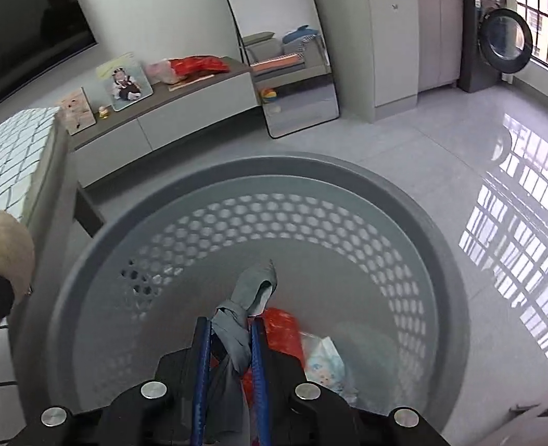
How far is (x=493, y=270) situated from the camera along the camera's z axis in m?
0.902

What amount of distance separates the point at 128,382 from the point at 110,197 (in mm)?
1398

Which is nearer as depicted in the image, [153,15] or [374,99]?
[153,15]

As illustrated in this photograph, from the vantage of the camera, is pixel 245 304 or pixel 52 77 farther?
pixel 52 77

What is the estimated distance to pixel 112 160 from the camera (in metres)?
1.265

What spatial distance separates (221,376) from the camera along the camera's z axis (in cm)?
10.0

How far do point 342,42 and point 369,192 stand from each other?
4.850 feet

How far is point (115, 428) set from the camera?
0.054m

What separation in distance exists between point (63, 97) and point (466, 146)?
1926 mm

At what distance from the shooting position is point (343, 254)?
0.913 feet

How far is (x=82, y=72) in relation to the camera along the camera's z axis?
1150 mm

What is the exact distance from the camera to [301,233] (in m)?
0.293

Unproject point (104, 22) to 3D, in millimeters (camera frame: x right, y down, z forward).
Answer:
(-691, -910, 1059)

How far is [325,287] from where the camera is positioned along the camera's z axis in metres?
0.308

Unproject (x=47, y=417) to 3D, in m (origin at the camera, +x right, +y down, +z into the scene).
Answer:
(-0.053, 0.046, 0.051)

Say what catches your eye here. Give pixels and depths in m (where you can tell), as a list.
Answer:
- crumpled grey scrap (244, 313): 0.124 m
- low cabinet (176, 110): 1.272 m
- printed wrapper (327, 359)

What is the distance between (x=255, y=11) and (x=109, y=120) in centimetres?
81.8

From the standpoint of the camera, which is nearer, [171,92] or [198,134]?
[171,92]
